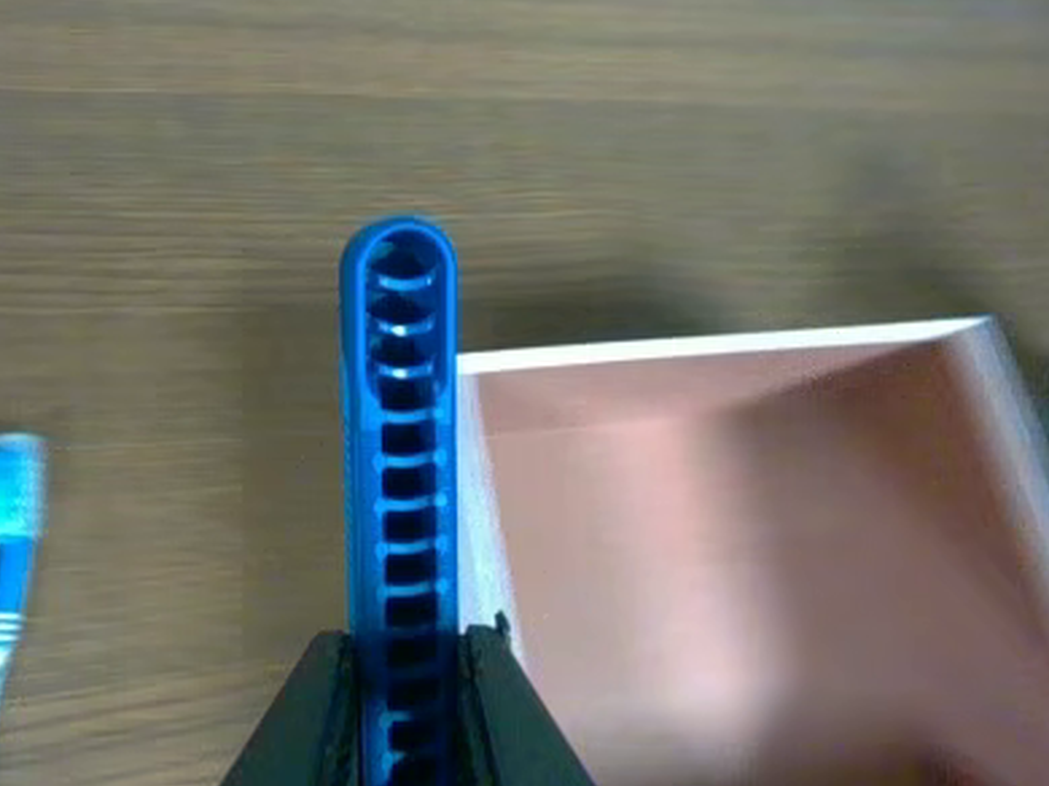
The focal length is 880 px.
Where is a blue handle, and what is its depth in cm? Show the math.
Location: (399, 259)
Opposite edges: (348, 532), (455, 532)
Size in the image = 455 - 348 = 107 px
Physical size ~ 1.1 cm
Depth = focal length * physical size / size in the image = 880 * 1.1 / 107 = 9.0 cm
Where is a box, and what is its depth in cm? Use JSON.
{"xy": [781, 572], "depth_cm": 35.2}
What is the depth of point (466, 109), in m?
0.41
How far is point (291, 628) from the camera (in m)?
0.31
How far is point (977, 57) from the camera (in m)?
0.49
